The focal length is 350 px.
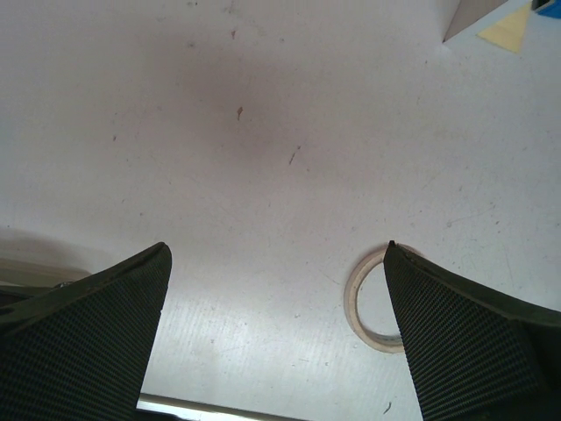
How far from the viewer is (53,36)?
0.247m

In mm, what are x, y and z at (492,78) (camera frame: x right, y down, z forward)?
(204, -127, 329)

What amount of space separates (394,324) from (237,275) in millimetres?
153

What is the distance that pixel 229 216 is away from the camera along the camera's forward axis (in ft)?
0.915

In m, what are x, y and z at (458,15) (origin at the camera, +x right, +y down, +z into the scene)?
(0.162, -0.177, 0.310)

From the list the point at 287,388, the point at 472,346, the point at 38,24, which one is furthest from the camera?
the point at 287,388

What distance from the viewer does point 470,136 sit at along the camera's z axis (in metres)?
0.326

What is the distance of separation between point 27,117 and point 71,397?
240mm

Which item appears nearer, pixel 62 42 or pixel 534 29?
pixel 62 42

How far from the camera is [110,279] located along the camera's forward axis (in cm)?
10.2

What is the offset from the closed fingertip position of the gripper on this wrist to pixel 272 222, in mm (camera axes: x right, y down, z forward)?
(-5, -8, 137)

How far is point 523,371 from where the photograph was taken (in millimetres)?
66

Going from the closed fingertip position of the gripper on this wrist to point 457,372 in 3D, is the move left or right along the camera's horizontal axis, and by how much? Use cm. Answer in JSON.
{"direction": "right", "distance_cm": 4.8}

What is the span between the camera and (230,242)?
11.01 inches

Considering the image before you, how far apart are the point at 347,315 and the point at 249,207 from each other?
12.8 cm

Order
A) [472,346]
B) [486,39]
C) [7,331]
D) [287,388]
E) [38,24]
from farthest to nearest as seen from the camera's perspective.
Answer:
[486,39], [287,388], [38,24], [472,346], [7,331]

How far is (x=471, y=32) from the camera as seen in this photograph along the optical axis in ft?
0.955

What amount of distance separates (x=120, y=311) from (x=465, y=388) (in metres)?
0.097

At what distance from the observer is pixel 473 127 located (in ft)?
1.071

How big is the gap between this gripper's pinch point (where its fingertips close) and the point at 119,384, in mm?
75

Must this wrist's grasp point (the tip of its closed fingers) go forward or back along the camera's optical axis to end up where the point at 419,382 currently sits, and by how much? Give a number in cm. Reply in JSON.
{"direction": "back", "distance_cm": 3.5}

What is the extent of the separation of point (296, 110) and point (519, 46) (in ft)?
0.779

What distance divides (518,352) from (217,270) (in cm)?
23.3

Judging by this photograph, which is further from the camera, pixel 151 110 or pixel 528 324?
pixel 151 110

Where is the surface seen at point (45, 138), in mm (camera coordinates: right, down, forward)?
(-171, -52, 248)

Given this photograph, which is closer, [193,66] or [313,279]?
[193,66]

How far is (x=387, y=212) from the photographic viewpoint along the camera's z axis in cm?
30.9
